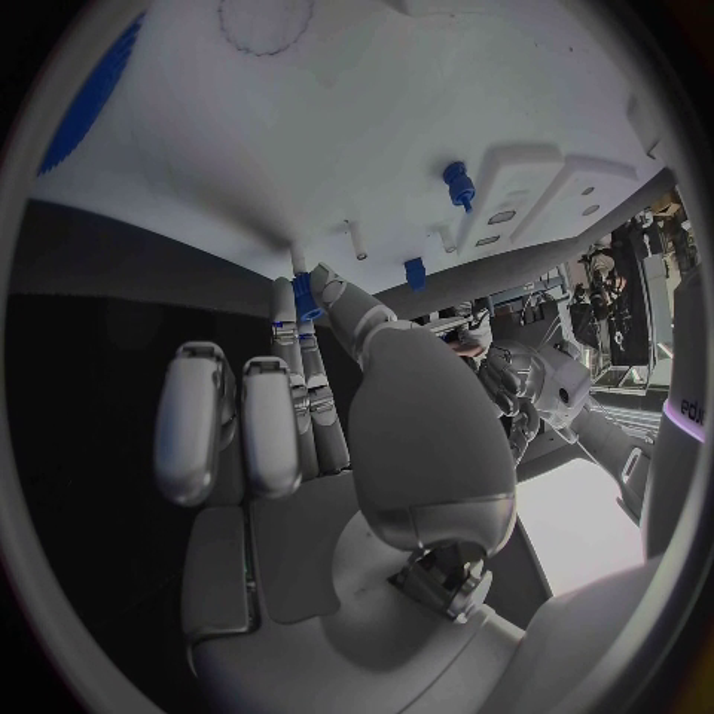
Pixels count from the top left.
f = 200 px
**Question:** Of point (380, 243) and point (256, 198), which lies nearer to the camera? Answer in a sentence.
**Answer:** Of point (380, 243) and point (256, 198), the one in front from the camera's view is point (256, 198).

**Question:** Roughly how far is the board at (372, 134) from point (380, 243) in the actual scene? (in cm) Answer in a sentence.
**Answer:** The distance of the board at (372, 134) from point (380, 243) is about 8.5 cm.

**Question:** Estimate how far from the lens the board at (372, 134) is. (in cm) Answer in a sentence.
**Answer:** Measured from the camera, the board at (372, 134) is 6.1 cm away.

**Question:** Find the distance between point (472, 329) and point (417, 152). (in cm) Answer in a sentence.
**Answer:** The estimated distance from point (417, 152) to point (472, 329) is 156.8 cm.

